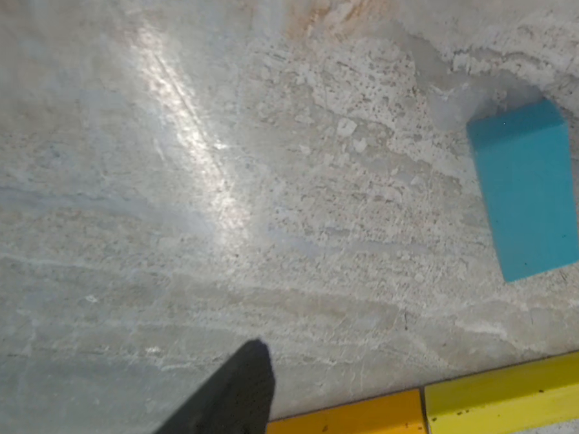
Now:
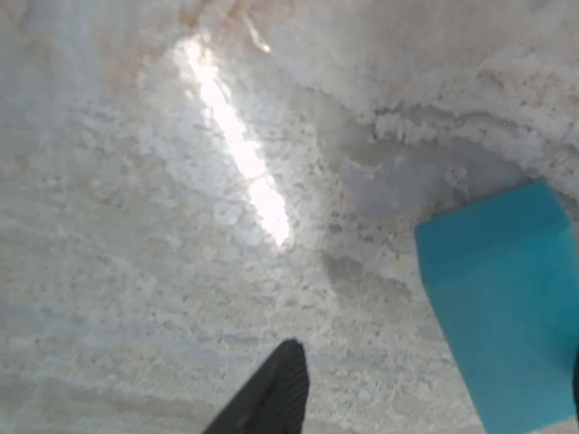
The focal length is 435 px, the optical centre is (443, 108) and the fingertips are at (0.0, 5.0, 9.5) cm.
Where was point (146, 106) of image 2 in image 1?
[308, 49]
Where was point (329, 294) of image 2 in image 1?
[405, 190]
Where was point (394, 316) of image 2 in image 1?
[448, 206]
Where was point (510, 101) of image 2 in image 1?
[536, 44]
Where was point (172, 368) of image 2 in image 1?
[280, 260]
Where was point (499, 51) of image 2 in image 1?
[532, 13]
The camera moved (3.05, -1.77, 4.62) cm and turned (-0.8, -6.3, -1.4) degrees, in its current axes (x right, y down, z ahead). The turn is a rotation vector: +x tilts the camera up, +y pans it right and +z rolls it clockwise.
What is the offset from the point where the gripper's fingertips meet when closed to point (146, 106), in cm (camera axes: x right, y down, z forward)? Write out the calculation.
In image 1: (308, 49)
Lens distortion: small
Corrected for the turn = (308, 49) rotated by (0.8, 6.3, 1.4) degrees = (360, 42)
Parallax in x = 360 - 146 = 214 px
Pixels from centre = 360 - 443 = -83 px
Depth = (focal length * move right - pixels from centre * move ahead) / parallax = (435 * 3.05 - (-83) * 4.62) / 214 = (1326.75 - (-383.46)) / 214 = 1710.21 / 214 = 8.0 cm
Right of the camera = (x - centre x) * depth / focal length = (146 - 443) * 8.0 / 435 = -5.5 cm
Down from the camera = (y - centre y) * depth / focal length = (106 - 108) * 8.0 / 435 = 0.0 cm
From the fingertips = (right, down, depth) - fingertips = (-5.5, 0.0, 8.0) - (0.0, 5.0, 9.5) = (-5.5, -5.0, -1.5) cm
Between the fingers? no
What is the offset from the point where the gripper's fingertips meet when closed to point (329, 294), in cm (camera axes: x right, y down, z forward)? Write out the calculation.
In image 1: (405, 190)
Lens distortion: small
Corrected for the turn = (405, 190) rotated by (0.8, 6.3, 1.4) degrees = (451, 183)
Parallax in x = 451 - 329 = 122 px
Pixels from centre = 451 - 443 = 8 px
Depth = (focal length * move right - pixels from centre * move ahead) / parallax = (435 * 3.05 - 8 * 4.62) / 122 = (1326.75 - 36.96) / 122 = 1289.79 / 122 = 10.6 cm
Right of the camera ≈ -2.8 cm
Down from the camera ≈ 4.2 cm
From the fingertips = (right, down, depth) - fingertips = (-2.8, 4.2, 10.6) - (0.0, 5.0, 9.5) = (-2.8, -0.8, 1.1) cm
Between the fingers? maybe
